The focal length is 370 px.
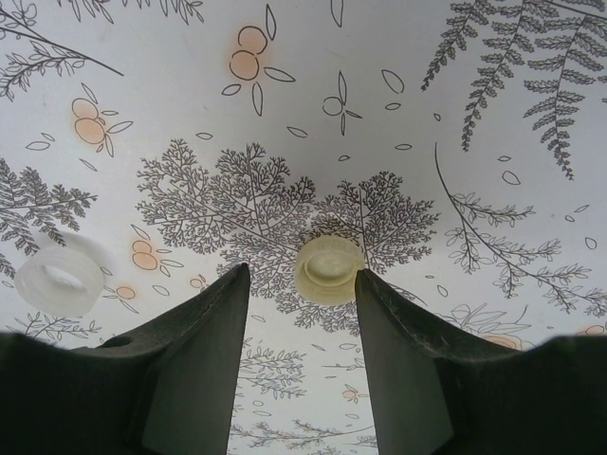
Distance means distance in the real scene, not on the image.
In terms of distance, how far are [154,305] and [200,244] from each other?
4.7 cm

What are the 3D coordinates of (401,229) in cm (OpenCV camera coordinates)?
(4.0, 0.2, 15.3)

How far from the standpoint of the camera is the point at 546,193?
0.467ft

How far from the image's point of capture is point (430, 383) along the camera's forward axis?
0.196ft

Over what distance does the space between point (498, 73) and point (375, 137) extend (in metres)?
0.043

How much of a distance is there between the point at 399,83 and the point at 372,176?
0.112 feet

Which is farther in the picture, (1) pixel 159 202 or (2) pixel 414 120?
(1) pixel 159 202

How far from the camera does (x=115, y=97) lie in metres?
0.126

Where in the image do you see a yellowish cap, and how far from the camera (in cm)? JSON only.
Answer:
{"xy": [328, 267], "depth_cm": 16.0}

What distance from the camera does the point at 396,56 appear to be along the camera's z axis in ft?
0.383

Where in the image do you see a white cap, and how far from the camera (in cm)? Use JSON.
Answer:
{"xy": [59, 277], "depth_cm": 15.9}

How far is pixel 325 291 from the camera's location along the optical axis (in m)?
0.164

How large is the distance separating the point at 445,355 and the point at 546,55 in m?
0.106

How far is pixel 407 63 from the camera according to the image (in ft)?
0.387

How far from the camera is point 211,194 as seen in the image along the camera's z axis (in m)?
0.146

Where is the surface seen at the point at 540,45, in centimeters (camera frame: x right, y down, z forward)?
(7.2, -5.6, 11.4)

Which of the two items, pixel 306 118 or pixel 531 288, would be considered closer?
pixel 306 118

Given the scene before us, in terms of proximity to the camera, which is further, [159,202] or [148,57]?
[159,202]

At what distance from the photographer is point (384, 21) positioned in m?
0.111
